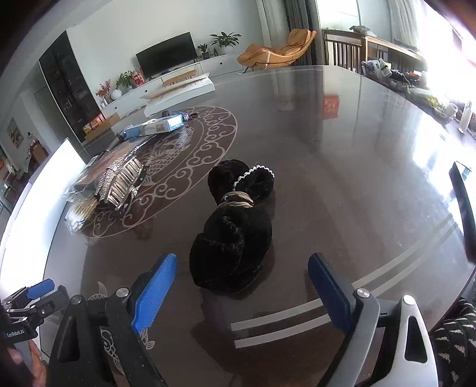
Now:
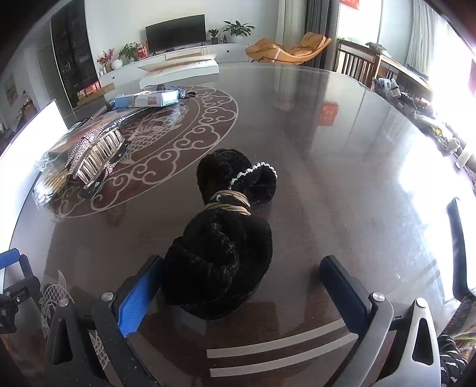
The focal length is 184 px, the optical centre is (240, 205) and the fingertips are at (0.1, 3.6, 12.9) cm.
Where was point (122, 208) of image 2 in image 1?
[150, 222]
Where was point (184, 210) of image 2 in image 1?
[202, 214]
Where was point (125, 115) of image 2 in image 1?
[139, 143]
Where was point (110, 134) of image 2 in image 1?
[130, 162]
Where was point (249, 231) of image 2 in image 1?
[251, 218]
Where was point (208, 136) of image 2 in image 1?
[215, 151]
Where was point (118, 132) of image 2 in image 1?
[136, 160]
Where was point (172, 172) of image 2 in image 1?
[189, 186]
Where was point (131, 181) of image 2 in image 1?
[155, 199]
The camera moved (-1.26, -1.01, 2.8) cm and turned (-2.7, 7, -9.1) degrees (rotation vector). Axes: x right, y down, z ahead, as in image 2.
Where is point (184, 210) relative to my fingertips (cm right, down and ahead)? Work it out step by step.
In image 1: (202, 214)
Lens distortion: small
Corrected for the turn = (202, 214) rotated by (2.7, -7, 9.1) degrees = (178, 197)
Parallax in y = 197 − 210 = -13 px
Pixels from centre = 197 − 205 = -8 px
Depth = (focal length × move down − pixels from centre × move ahead) / parallax = (184 × (-1.01) − (-8) × 2.8) / (-13) = (-185.84 − (-22.4)) / (-13) = -163.44 / (-13) = 12.6 cm
Right of the camera ≈ -4.0 cm
Down from the camera ≈ 0.3 cm
From the fingertips = (right, down, depth) − fingertips = (-4.0, 0.3, 12.6) − (0.1, 3.6, 12.9) = (-4.1, -3.3, -0.3) cm
Between the fingers? no
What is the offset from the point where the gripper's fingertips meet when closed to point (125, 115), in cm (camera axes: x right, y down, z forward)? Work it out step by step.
In image 1: (139, 143)
Lens distortion: too large to triangulate
Depth ≈ 21.1 cm
Right of the camera ≈ -17.2 cm
Down from the camera ≈ -13.5 cm
From the fingertips = (right, down, depth) − fingertips = (-17.2, -13.5, 21.1) − (0.1, 3.6, 12.9) = (-17.3, -17.1, 8.2) cm
Between the fingers? no
